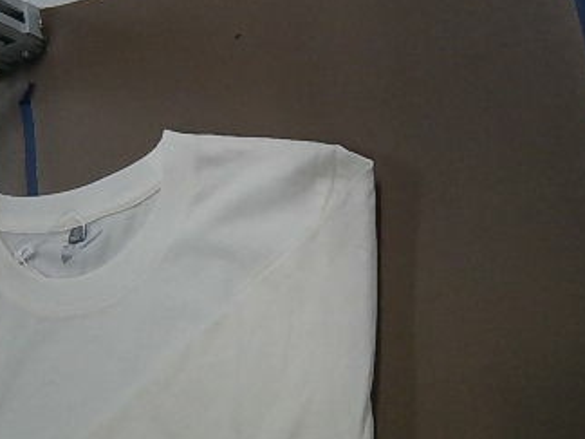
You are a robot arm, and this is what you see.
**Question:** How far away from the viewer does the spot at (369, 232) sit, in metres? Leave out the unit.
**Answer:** 0.467

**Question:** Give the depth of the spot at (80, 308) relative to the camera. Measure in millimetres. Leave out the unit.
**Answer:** 574

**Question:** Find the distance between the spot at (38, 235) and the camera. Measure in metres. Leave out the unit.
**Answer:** 0.606

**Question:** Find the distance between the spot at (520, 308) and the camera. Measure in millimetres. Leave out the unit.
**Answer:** 426

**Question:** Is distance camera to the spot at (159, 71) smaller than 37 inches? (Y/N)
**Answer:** Y

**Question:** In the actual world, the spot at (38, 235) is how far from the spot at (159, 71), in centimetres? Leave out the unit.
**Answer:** 14.6

